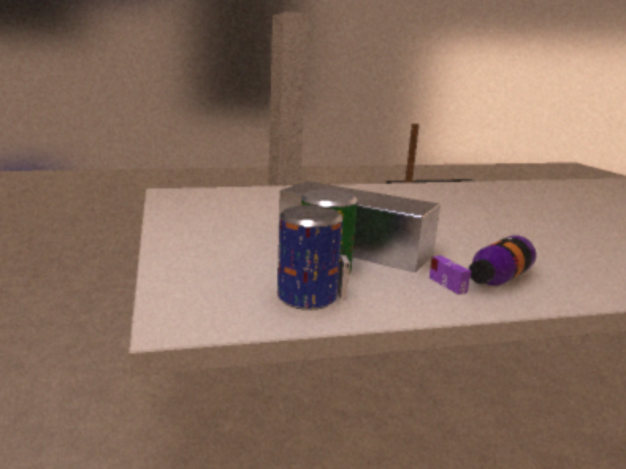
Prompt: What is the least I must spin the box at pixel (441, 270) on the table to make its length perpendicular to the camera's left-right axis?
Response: 29 degrees

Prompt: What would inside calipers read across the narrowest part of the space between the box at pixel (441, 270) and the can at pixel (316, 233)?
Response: 15 cm

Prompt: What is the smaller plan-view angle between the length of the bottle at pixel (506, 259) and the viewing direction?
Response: 42 degrees

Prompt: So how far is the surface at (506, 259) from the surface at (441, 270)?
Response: 8 cm

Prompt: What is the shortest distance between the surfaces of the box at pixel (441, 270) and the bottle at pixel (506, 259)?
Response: 1 cm

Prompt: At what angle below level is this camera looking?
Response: 19 degrees

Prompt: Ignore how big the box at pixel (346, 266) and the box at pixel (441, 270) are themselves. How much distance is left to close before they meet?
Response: 13 cm

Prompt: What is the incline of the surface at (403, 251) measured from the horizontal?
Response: 90 degrees

